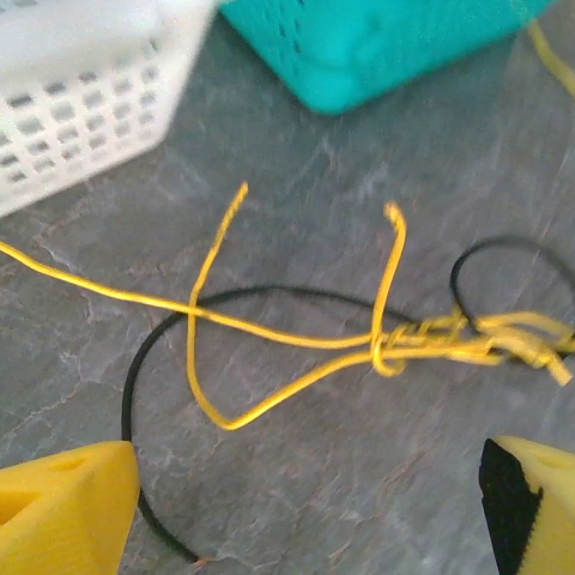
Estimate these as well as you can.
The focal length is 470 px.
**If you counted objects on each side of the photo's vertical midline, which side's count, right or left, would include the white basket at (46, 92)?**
Left.

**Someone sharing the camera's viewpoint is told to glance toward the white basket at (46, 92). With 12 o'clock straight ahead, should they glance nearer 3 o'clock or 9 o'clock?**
9 o'clock.

